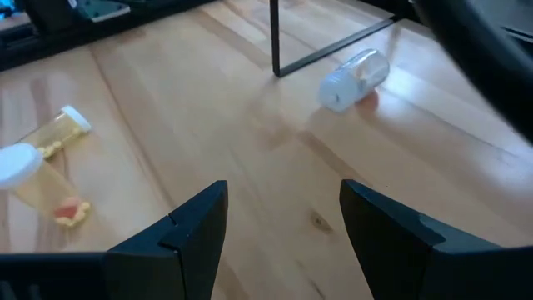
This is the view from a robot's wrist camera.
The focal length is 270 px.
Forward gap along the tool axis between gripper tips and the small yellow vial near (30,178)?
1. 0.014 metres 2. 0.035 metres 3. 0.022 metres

2. 0.035 metres

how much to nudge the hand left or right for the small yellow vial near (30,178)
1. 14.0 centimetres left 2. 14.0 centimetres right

1. 14.0 centimetres left

